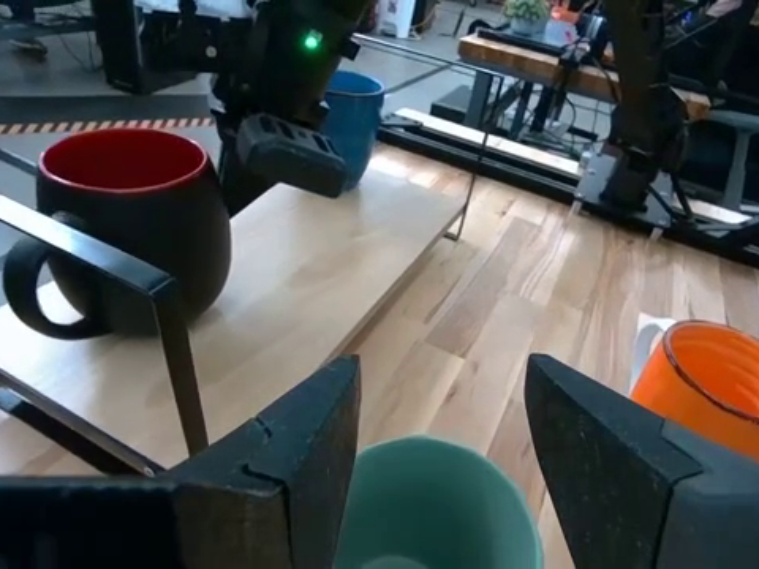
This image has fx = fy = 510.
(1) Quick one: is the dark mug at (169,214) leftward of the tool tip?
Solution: yes
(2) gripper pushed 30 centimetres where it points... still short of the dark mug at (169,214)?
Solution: no
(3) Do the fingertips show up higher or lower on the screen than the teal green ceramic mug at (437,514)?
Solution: The fingertips are higher in the frame.
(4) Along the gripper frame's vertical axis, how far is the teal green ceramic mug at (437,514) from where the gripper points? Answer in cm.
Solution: The gripper should go 12.7 centimetres down.
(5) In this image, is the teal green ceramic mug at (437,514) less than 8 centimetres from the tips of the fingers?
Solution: no
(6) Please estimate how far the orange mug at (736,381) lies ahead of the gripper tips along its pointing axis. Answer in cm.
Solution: About 19.8 centimetres, forward only.
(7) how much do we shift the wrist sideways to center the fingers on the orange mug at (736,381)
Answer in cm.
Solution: Looks like 20.8 centimetres to the right.
